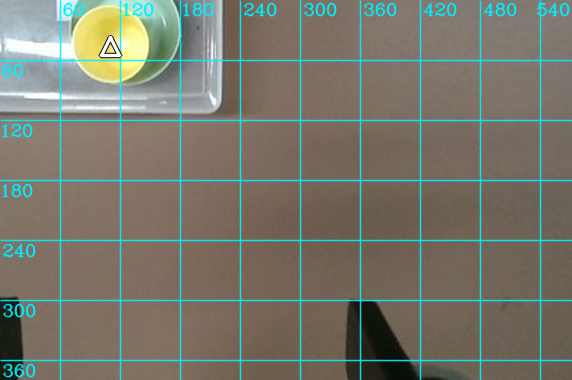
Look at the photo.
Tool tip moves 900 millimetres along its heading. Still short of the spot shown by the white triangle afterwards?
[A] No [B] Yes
[A]
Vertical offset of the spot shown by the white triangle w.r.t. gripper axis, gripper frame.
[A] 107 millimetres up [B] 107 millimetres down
[A]
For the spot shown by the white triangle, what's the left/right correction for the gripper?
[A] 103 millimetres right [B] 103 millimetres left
[B]
